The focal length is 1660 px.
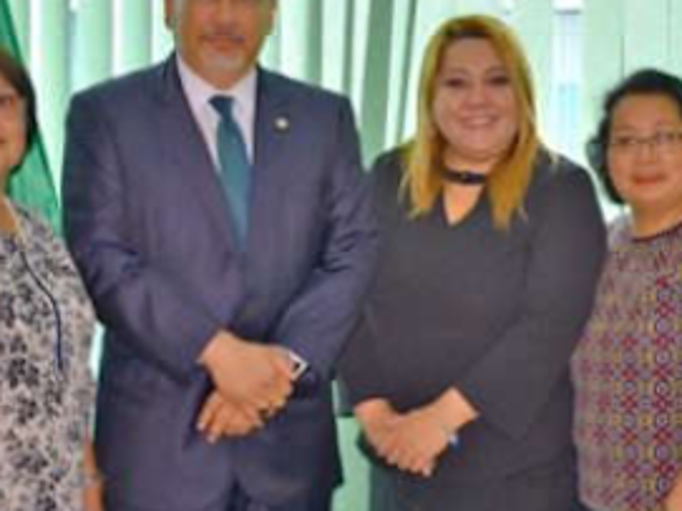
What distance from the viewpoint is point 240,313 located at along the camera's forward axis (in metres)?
2.96

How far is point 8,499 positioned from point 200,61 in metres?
0.90

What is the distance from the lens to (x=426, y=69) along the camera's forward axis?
300 cm

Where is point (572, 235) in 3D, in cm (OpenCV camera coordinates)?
(41, -4, 295)

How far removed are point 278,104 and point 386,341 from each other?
471 millimetres

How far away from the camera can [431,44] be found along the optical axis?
119 inches

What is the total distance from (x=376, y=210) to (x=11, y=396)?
0.84 metres

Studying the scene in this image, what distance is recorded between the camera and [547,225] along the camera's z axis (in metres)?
2.94

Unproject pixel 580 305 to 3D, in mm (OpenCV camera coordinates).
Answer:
(421, 88, 2914)

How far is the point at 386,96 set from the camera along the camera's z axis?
374 centimetres

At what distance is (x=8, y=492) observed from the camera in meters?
2.50

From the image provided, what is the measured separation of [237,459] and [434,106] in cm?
71

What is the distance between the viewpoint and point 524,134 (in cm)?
298

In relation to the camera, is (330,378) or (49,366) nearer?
(49,366)

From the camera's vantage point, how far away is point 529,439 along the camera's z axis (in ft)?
9.41

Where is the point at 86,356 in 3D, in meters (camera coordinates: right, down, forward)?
(-0.40, 0.16, 2.66)

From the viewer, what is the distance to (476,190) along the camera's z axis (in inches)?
117

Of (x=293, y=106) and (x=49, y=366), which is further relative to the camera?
(x=293, y=106)

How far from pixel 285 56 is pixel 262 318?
3.35ft

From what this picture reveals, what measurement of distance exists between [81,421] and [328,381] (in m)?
0.53
